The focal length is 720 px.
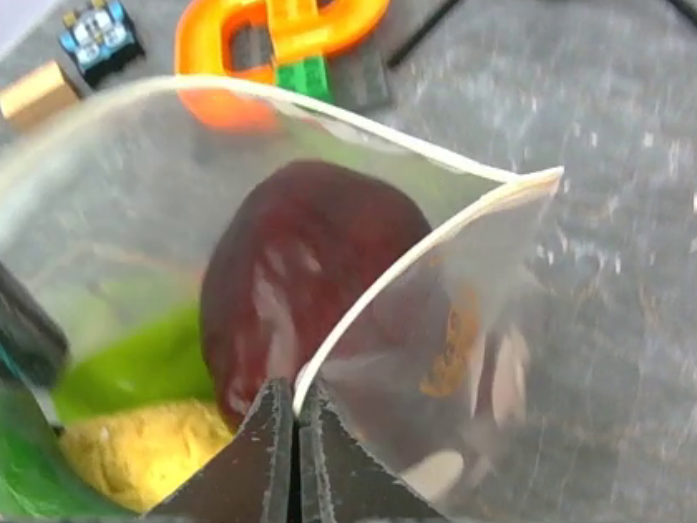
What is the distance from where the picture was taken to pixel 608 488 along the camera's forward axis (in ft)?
0.98

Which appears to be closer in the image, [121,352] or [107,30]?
[121,352]

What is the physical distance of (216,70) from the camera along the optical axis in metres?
0.45

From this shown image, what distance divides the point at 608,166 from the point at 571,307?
82 mm

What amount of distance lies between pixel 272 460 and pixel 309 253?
3.80 inches

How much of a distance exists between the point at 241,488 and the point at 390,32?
1.372 ft

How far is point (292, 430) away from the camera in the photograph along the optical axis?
111mm

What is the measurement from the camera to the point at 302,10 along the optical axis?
454 mm

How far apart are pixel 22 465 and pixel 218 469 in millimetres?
119

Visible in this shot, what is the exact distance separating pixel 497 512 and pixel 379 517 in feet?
0.81

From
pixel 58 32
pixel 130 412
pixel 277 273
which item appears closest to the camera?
pixel 277 273

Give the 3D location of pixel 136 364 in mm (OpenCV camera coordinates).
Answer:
(-67, 33, 222)

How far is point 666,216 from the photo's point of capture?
35.6 centimetres

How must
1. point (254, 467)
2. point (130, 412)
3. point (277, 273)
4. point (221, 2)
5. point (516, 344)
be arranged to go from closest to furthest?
point (254, 467)
point (277, 273)
point (130, 412)
point (516, 344)
point (221, 2)

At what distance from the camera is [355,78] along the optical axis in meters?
0.44

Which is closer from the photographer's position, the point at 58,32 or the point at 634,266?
the point at 634,266

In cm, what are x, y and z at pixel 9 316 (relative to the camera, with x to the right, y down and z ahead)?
(-8.1, 1.3, 16.5)

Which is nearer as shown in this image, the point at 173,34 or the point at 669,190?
the point at 669,190

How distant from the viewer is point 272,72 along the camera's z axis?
44.4 centimetres

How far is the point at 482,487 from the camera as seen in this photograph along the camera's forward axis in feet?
1.02

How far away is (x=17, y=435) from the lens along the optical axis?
0.19m

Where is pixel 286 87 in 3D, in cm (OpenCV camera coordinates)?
(-3.7, -10.1, 42.4)

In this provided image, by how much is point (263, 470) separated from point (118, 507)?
0.12m
